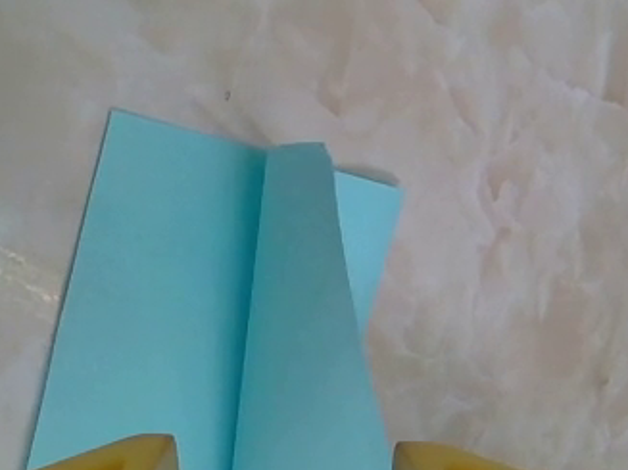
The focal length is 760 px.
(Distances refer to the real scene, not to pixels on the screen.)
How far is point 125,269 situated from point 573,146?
0.633 feet

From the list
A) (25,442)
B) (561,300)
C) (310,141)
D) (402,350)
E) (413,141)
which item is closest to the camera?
(25,442)

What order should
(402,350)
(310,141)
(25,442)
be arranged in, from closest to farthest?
(25,442) → (310,141) → (402,350)

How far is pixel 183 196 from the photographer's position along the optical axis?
17.5 cm

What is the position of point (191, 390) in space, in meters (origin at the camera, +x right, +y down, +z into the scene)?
(-0.031, 0.039, 0.191)

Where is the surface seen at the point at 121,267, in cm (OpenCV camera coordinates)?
(-4.3, 0.7, 16.8)

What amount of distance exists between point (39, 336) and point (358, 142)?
0.100m

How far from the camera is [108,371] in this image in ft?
0.567

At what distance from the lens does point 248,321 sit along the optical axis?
0.642 ft

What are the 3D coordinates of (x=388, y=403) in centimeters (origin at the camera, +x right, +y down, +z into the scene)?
(2.4, 5.5, 25.2)

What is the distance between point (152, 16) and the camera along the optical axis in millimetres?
159

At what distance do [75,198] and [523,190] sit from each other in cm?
17.3

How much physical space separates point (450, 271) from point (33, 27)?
161 millimetres

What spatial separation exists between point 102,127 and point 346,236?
8.3 cm

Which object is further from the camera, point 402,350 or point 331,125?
point 402,350

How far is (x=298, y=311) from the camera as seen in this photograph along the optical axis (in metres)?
0.184

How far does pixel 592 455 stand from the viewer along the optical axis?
37.9cm

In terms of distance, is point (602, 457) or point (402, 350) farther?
point (602, 457)

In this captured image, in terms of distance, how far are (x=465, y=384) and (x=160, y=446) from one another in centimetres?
21.0

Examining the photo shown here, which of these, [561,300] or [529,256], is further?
[561,300]

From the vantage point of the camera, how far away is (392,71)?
21.4 cm

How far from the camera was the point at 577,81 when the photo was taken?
0.283m

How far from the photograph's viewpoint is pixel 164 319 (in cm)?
18.0
